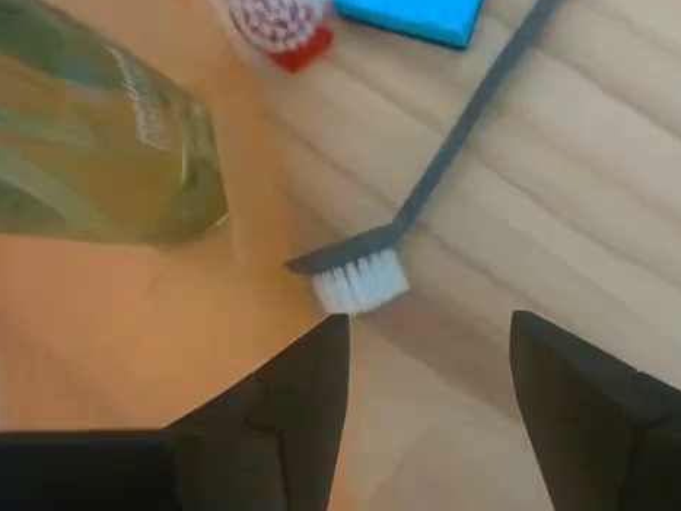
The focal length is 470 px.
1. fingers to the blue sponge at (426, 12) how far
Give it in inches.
Distance is 5.9 in.
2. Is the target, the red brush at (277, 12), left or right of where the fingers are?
For the red brush at (277, 12), it's left.
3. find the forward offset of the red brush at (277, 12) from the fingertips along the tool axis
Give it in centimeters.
About 12.0 cm.
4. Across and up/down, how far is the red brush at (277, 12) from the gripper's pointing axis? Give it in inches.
Go 2.2 in left and 3.1 in up.
